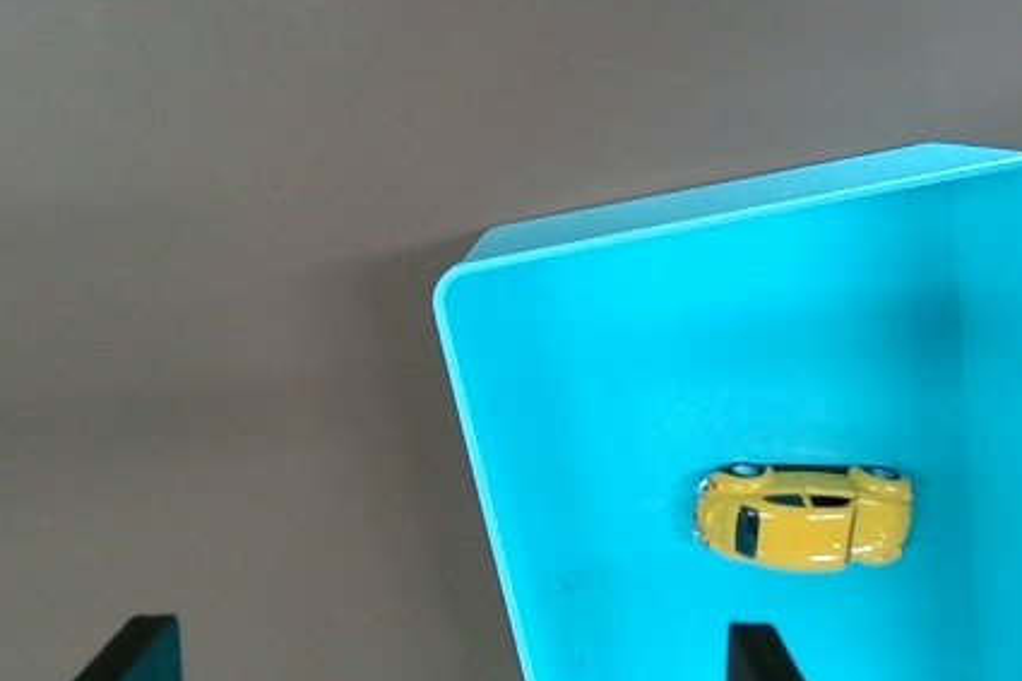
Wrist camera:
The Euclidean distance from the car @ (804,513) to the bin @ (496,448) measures 15.8 cm.
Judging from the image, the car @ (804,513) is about 10.3 cm long.
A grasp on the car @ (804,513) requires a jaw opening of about 4.8 cm.
